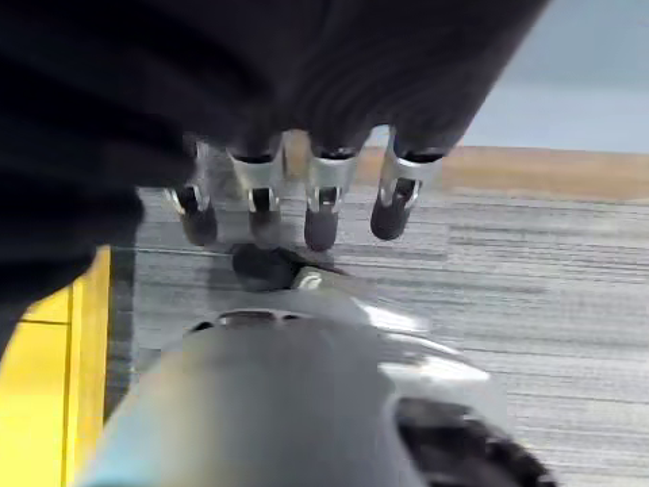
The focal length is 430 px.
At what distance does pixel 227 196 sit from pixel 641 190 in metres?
0.573

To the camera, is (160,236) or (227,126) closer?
(227,126)

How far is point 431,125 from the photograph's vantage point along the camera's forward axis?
0.352 feet

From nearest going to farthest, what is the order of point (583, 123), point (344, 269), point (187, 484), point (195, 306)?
point (187, 484) → point (583, 123) → point (195, 306) → point (344, 269)

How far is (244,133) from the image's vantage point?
86mm

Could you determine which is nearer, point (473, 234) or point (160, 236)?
point (160, 236)

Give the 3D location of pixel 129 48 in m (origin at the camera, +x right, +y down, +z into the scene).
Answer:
(-0.023, -0.023, 0.050)

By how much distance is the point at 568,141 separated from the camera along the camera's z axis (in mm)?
514

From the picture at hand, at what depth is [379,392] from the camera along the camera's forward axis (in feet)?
0.400

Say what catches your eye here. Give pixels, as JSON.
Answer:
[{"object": "grey floor", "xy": [615, 294]}]

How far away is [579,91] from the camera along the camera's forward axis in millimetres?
404

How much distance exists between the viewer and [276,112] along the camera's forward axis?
8.8cm

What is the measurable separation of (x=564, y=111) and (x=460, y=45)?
42.1cm

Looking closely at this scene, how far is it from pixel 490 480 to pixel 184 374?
0.319 feet

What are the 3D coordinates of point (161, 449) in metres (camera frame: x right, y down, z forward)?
(-0.032, 0.041, 0.078)

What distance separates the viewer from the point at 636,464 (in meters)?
0.662

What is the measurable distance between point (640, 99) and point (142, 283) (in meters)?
0.582

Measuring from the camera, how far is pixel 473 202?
684 millimetres
